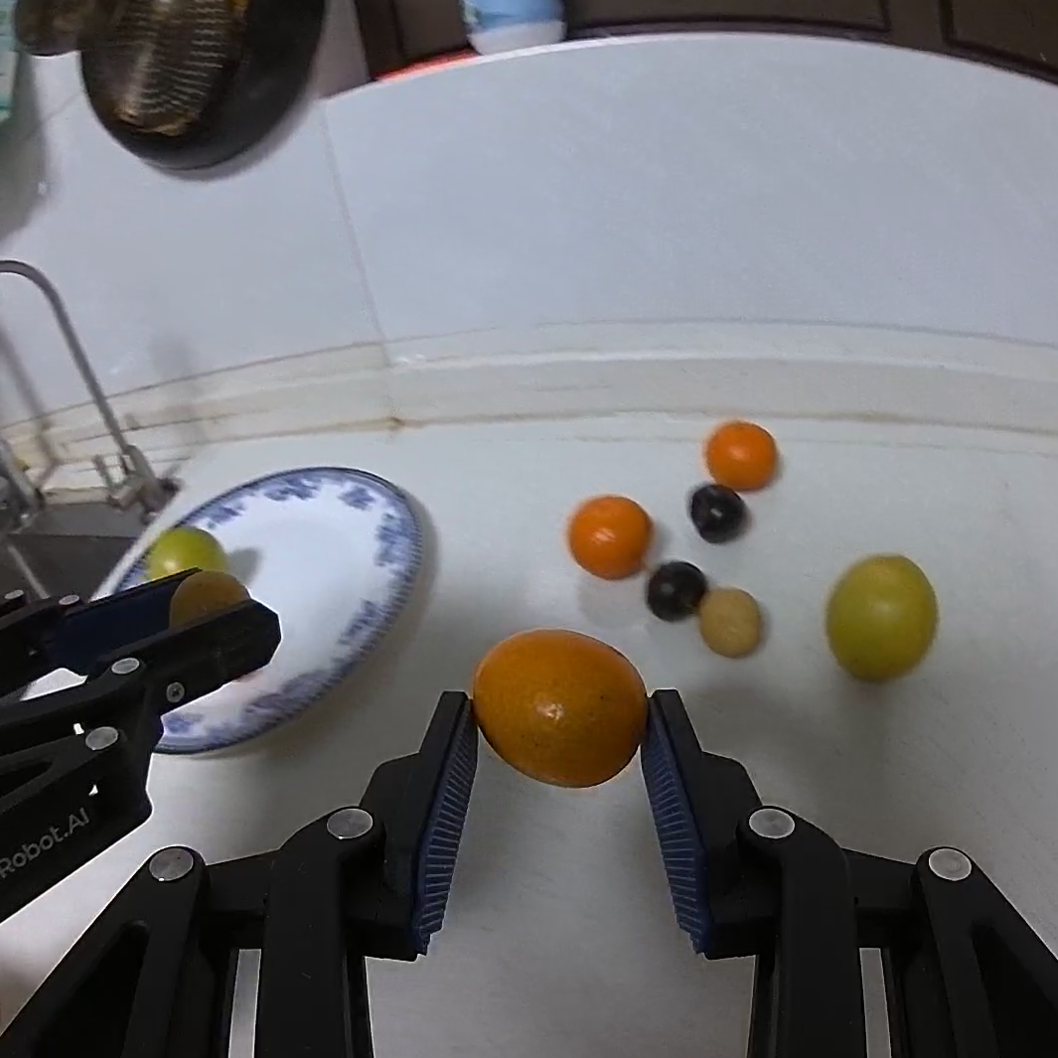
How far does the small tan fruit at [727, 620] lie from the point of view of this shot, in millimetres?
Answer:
237 mm.
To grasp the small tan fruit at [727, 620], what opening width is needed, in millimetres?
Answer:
About 28 mm across.
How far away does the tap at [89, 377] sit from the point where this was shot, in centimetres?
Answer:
I'd estimate 36.3 cm.
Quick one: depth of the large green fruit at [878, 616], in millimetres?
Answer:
Estimated at 205 mm.
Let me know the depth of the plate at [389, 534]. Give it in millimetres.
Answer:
Somewhere near 326 mm.
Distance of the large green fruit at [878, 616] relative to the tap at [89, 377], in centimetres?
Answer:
Somewhere around 53.3 cm.
